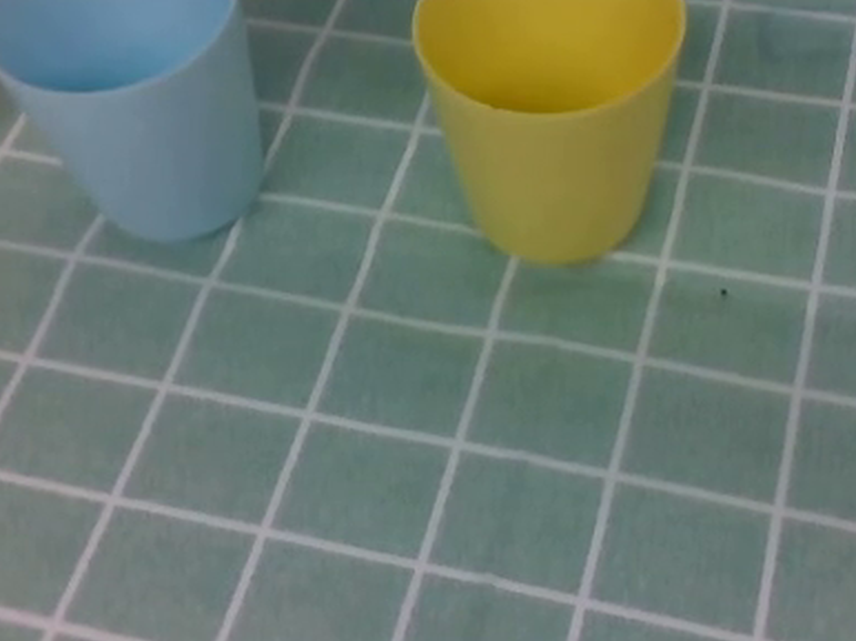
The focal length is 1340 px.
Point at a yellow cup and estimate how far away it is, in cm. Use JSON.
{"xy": [551, 89], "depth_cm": 45.0}
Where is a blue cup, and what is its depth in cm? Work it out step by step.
Location: (125, 63)
Edges: (15, 100), (249, 60)
Size in pixels = √((249 − 15)² + (100 − 60)²) = 237 px
Actual size ≈ 7.2 cm
Distance from the camera = focal length × actual size ÷ size in pixels = 1340 × 7.2 ÷ 237 = 40.7 cm
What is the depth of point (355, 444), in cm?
40.7
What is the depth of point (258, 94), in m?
0.494
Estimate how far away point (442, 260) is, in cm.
44.3
